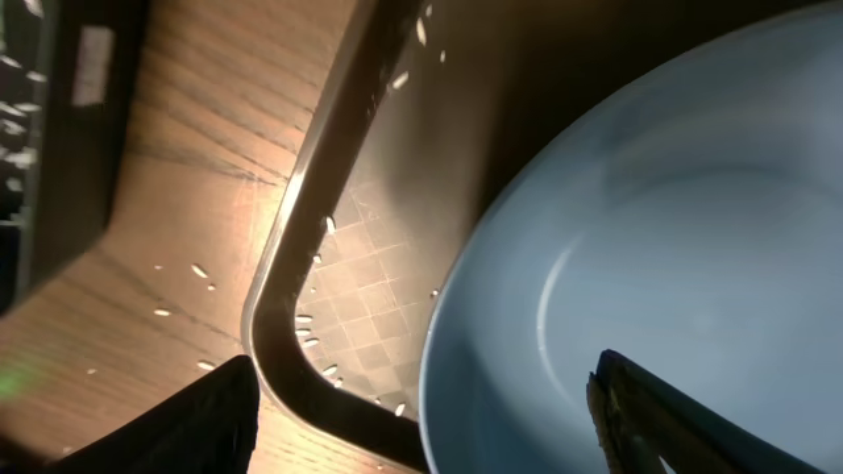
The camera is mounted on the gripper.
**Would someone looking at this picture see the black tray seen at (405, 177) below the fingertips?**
no

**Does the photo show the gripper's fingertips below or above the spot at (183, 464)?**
above

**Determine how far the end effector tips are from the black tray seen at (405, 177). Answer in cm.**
7.9 cm

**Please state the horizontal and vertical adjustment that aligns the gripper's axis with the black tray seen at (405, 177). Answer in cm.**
0.5 cm to the left / 2.7 cm up

